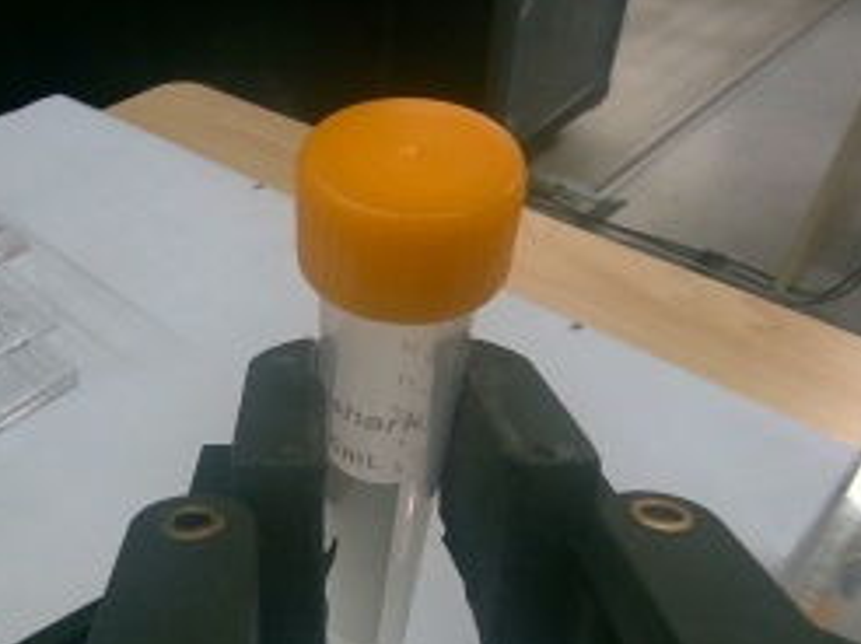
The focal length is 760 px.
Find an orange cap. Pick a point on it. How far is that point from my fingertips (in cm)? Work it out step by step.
Where the fingertips would meet: pixel (388, 457), depth ≈ 11.2 cm
Orange cap: pixel (407, 162), depth ≈ 6.1 cm
Forward = object depth − fingertip depth = 6.1 − 11.2 = -5.1 cm
Right of the fingertips ≈ -0.2 cm
Down from the fingertips ≈ -2.7 cm
Straight-line distance = √(forward² + right² + down²) = √((-5.1)² + (-0.2)² + (-2.7)²) = 5.8 cm
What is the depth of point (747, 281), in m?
1.497
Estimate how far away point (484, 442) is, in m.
0.082
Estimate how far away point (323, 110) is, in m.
1.534
